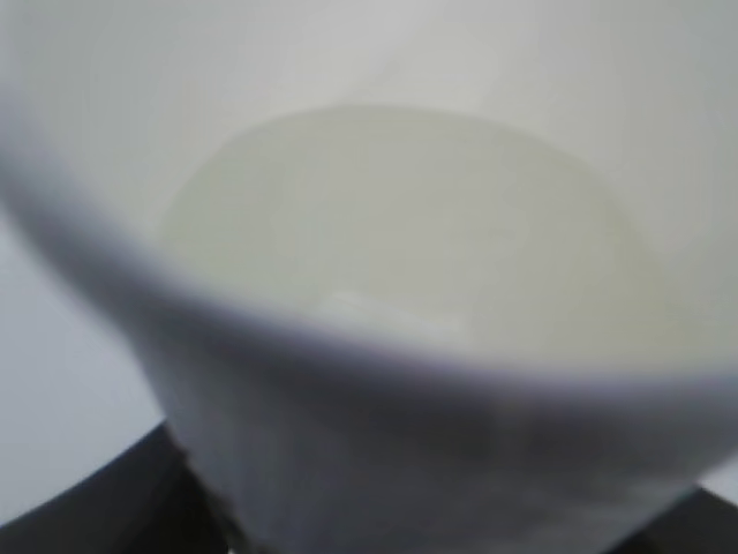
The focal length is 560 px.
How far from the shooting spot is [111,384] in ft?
0.676

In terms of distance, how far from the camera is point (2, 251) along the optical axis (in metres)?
0.247

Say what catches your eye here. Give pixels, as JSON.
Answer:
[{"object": "water", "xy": [404, 219]}]
